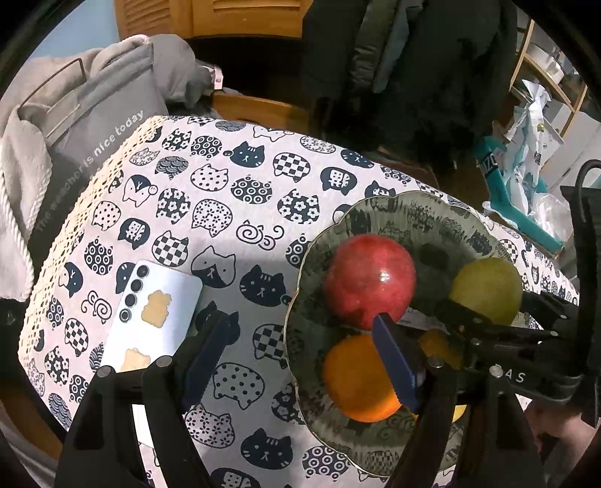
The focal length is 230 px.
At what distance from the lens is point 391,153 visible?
665 mm

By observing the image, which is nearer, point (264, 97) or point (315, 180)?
point (315, 180)

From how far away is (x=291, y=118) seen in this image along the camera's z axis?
1.891 feet

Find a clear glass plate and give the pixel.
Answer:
(425, 214)

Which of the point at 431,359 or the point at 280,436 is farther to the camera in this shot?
the point at 280,436

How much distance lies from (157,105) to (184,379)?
1.278 ft

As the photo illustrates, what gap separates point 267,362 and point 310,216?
14.0 cm

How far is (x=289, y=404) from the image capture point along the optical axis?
156 mm

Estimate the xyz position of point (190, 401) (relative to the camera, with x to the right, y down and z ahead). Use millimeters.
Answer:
(-37, 51, 61)

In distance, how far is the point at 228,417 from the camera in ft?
0.467

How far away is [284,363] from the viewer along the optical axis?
17.2 centimetres

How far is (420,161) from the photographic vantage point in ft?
2.056

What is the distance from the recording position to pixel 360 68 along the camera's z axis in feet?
1.086

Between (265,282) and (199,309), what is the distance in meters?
0.063

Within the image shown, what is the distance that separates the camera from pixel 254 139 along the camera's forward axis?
0.801 feet

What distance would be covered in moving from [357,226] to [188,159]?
20.4 cm

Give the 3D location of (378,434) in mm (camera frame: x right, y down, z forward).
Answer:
(70, 158, 145)

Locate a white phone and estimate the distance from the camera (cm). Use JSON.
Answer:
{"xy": [154, 312], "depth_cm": 16.3}

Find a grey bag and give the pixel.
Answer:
(94, 128)

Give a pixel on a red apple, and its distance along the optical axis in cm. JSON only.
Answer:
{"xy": [370, 280], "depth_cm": 13.5}

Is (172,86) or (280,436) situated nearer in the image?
(280,436)
